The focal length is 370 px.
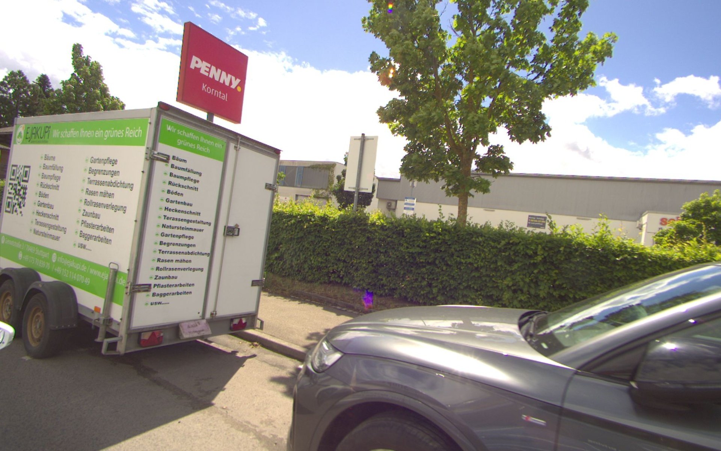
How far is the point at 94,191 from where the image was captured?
3.45 meters

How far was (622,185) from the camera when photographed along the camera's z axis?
3417cm

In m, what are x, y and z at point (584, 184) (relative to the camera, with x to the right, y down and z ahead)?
(21.44, -4.73, 35.74)

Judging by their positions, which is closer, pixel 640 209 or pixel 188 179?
pixel 188 179

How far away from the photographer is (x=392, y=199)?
46297 mm

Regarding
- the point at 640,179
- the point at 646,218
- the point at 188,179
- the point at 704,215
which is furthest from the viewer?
the point at 640,179

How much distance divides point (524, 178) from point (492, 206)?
13.7ft

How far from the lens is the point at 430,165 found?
6.83 meters

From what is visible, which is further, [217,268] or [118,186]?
[217,268]

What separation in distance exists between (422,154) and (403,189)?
38202 mm

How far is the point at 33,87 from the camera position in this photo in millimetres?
71829

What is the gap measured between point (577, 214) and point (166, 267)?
39765mm

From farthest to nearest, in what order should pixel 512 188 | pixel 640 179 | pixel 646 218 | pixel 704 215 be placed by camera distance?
pixel 512 188
pixel 640 179
pixel 646 218
pixel 704 215

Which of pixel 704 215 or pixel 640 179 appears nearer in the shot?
pixel 704 215

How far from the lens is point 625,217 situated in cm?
3394

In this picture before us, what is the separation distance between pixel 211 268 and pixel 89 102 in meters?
20.5

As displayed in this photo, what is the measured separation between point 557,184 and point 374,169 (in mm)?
34805

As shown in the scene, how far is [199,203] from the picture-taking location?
3544mm

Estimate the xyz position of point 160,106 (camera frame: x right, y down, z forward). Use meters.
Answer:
(-1.66, -1.02, 3.06)

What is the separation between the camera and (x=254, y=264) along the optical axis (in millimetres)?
4190

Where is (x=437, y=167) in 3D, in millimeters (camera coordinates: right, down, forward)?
(1421, -1229, 6991)

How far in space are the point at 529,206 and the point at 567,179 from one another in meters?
4.12

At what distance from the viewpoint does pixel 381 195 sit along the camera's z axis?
47.2 meters
